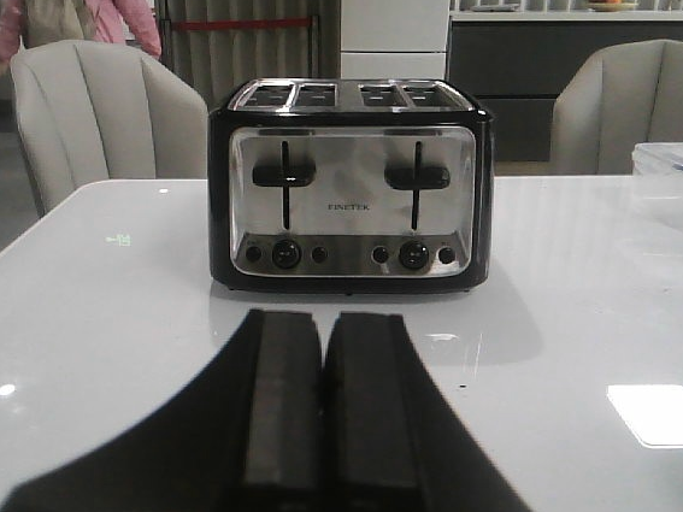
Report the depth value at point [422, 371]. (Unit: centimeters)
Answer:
9.9 centimeters.
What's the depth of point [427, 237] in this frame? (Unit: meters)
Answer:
0.533 meters, roughly.
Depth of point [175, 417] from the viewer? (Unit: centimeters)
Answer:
Maybe 7.9 centimeters.
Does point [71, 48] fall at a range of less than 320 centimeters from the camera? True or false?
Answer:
true
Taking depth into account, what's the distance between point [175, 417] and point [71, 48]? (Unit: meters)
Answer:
Around 1.693 meters, point to point.
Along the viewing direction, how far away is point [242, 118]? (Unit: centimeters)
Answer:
Roughly 49.3 centimeters from the viewpoint.
